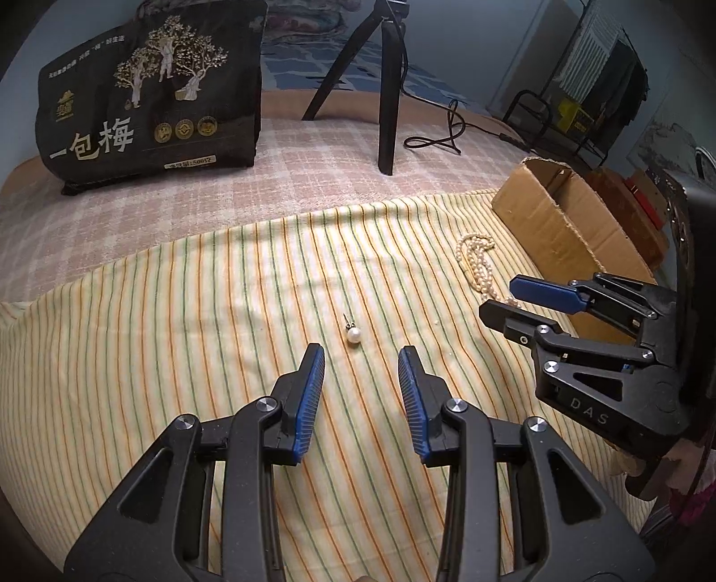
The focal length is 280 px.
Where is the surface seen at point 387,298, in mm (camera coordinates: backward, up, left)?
(-168, -10, -17)

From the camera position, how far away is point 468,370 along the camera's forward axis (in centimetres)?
15.5

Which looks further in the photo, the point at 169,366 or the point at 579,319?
the point at 579,319

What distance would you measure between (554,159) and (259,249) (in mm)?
2275

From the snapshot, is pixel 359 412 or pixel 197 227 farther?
pixel 197 227

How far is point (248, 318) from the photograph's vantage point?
14.0cm

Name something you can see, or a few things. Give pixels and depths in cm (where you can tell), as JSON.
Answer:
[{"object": "black printed bag", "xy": [152, 99]}, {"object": "striped yellow cloth", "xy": [179, 314], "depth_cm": 13.0}, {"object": "pearl stud earring", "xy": [354, 334], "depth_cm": 14.7}]

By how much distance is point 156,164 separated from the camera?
0.555 feet

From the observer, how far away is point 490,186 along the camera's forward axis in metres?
0.288

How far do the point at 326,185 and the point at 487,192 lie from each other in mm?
179

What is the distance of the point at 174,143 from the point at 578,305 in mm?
313

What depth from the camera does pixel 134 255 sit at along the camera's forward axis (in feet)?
0.454

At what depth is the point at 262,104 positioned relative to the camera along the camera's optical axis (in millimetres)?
283

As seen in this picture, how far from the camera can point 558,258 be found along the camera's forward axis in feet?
0.639

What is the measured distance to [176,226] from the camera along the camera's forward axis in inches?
6.29

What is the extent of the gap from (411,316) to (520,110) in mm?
2500

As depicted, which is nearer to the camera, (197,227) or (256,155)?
(197,227)

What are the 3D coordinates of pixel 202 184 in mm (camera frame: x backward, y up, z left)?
(-187, 79, 126)
